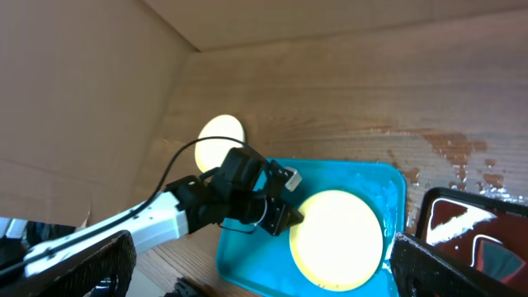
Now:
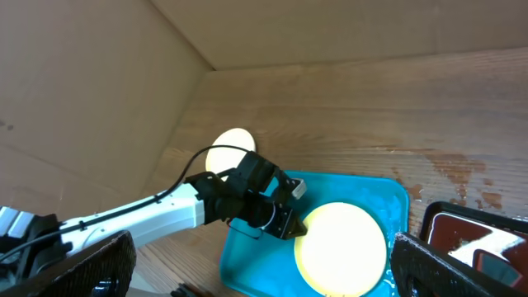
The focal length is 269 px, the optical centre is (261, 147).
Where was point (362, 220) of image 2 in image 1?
[357, 209]
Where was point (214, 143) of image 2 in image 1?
[200, 134]
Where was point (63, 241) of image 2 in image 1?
[30, 270]
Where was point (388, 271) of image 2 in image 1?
[385, 261]
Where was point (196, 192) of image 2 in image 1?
[177, 202]
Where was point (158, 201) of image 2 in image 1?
[135, 216]
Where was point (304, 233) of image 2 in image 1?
[301, 221]
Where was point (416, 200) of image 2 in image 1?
[413, 185]
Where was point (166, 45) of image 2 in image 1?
[142, 29]
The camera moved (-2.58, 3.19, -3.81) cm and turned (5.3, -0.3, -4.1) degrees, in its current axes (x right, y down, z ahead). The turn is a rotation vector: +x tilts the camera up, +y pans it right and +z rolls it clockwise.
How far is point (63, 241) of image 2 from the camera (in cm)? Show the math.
Match in image 1: (30, 270)
Lens distortion: small
With the camera's turn undone = (30, 270) rotated by (-5.3, 0.3, 4.1) degrees = (13, 283)
Parallax in x = 13 - 63 = -50 px
Pixels from centre = 13 - 261 = -248 px
Depth = (focal length · move right - pixels from centre · move ahead) / parallax = (269 · (-2.58) - (-248) · (-3.81)) / (-50) = (-694.02 - 944.88) / (-50) = -1638.9 / (-50) = 32.8 cm
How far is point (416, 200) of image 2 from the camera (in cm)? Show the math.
Match in image 1: (413, 185)
Lens distortion: small
With the camera's turn undone = (413, 185) rotated by (-5.3, 0.3, 4.1) degrees = (414, 222)
Parallax in y = 222 - 200 = 22 px
Pixels from centre = 222 - 147 = 75 px
Depth = (focal length · move down - pixels from centre · move ahead) / parallax = (269 · 3.19 - 75 · (-3.81)) / 22 = (858.11 - (-285.75)) / 22 = 1143.86 / 22 = 52.0 cm
